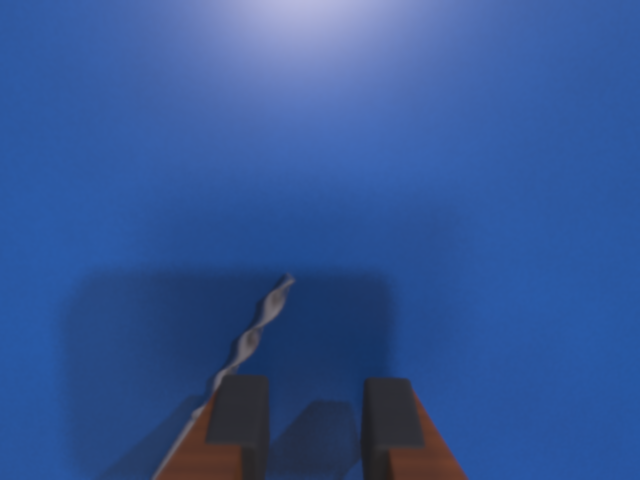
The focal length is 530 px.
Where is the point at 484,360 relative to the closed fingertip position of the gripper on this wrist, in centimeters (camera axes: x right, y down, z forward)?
(3.1, -0.7, 0.7)

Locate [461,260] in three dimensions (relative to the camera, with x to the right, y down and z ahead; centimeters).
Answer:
(2.5, 0.4, 9.6)

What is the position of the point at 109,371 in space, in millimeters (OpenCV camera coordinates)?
(-38, 24, 97)

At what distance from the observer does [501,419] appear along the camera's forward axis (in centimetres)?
10.2

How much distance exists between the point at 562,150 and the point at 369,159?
1.32 inches

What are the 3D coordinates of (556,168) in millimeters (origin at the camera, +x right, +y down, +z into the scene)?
(41, -12, 93)

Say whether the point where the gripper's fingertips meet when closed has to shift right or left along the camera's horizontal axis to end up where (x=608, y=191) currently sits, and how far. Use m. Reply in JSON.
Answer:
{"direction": "right", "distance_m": 0.052}

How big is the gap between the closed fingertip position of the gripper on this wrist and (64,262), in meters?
0.05

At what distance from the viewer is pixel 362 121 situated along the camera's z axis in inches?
3.54

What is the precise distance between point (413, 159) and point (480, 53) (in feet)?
0.07

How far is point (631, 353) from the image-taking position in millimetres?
101

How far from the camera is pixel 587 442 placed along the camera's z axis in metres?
0.10

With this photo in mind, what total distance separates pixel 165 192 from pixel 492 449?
78 mm

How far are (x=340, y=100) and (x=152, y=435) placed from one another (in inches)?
2.76

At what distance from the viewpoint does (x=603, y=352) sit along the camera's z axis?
100mm

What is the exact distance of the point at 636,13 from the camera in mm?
88

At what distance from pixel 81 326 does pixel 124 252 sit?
16 millimetres

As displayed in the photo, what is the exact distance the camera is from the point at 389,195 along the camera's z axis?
93mm

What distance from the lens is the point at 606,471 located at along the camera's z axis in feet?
0.35

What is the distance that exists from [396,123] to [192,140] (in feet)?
0.11

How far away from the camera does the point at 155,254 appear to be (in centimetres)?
9.3
